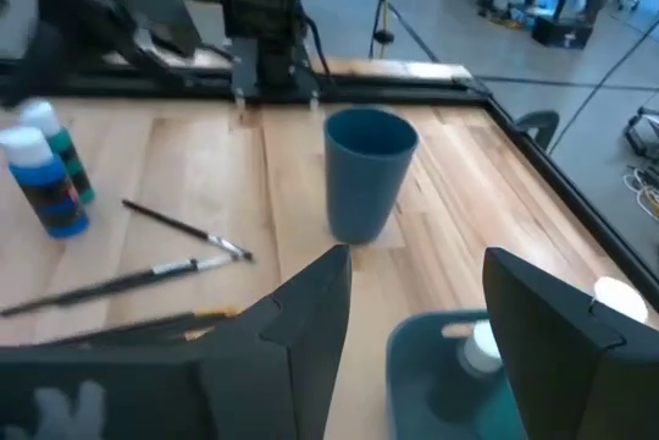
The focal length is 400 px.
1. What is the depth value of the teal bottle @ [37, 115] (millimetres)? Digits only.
327
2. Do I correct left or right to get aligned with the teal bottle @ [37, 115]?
left
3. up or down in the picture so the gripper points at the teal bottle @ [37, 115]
up
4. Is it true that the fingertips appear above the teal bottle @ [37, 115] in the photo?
no
